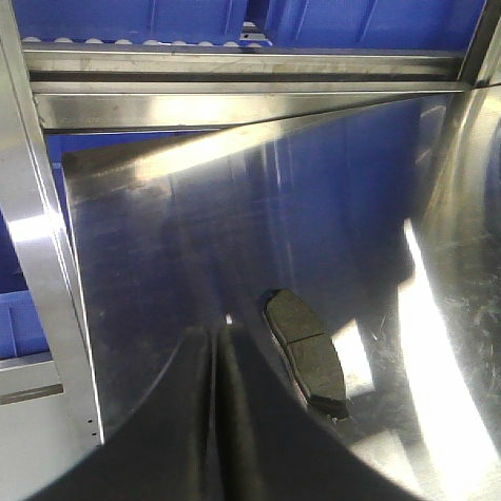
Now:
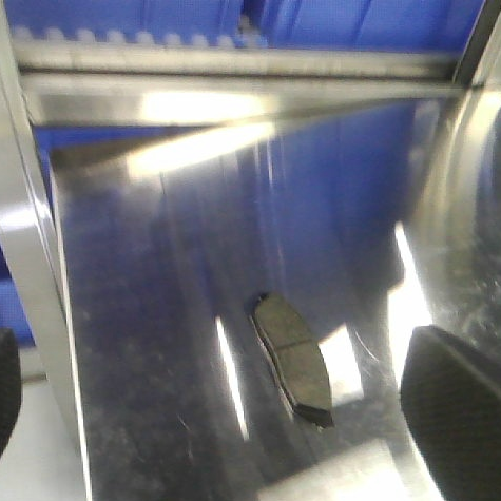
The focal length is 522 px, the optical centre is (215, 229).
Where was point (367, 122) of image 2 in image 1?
[373, 122]
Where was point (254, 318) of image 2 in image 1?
[266, 313]
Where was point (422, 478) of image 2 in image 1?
[434, 467]
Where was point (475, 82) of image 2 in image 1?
[480, 80]
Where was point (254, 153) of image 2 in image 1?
[262, 153]
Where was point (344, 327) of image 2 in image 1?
[355, 321]
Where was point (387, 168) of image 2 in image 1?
[395, 165]
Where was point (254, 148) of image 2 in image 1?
[261, 148]
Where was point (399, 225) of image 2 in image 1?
[408, 222]
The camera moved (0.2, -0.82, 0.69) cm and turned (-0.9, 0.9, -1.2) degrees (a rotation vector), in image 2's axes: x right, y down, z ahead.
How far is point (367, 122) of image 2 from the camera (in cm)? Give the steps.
Match in image 1: (373, 122)
Lens distortion: small
Corrected for the turn = (373, 122) rotated by (0.9, -0.9, 1.2) degrees = (367, 117)
Shift in y = 117 - 122 = -5 px, too small to triangulate
Depth by eye ≈ 63.9 cm
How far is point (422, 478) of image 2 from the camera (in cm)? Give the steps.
Match in image 1: (434, 467)
Lens distortion: small
Corrected for the turn = (434, 467) rotated by (0.9, -0.9, 1.2) degrees = (418, 460)
Shift in y = 460 - 478 = -18 px
Pixels from centre = 460 - 229 = 231 px
Depth = (focal length × move down - pixels from centre × move ahead) / shift = (522 × (-0.82) - 231 × 0.69) / (-18) = (-428.04 - 159.39) / (-18) = -587.43 / (-18) = 32.6 cm
